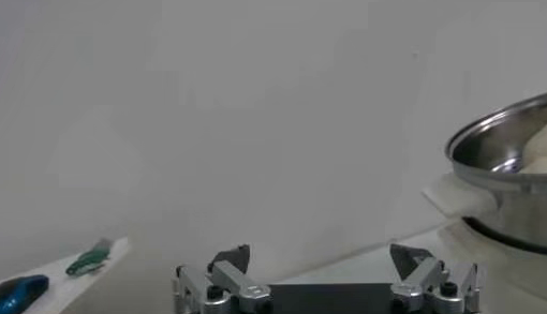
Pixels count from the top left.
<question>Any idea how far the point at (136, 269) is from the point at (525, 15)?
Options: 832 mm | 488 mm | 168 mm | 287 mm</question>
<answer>832 mm</answer>
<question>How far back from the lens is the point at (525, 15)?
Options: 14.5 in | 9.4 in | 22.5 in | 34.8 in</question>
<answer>22.5 in</answer>
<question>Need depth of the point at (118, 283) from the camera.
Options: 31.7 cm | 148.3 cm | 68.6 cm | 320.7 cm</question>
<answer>68.6 cm</answer>
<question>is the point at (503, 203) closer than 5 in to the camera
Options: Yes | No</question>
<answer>No</answer>
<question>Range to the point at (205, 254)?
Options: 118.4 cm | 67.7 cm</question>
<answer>67.7 cm</answer>
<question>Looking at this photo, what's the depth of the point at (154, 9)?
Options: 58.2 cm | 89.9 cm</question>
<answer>58.2 cm</answer>
